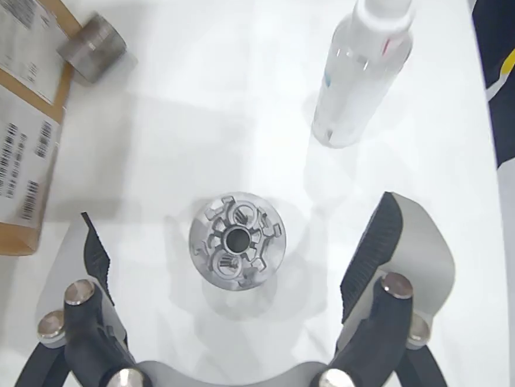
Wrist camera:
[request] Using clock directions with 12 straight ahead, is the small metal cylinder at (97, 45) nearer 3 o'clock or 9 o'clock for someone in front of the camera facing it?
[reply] 3 o'clock
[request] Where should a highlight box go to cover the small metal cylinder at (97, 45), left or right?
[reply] Left
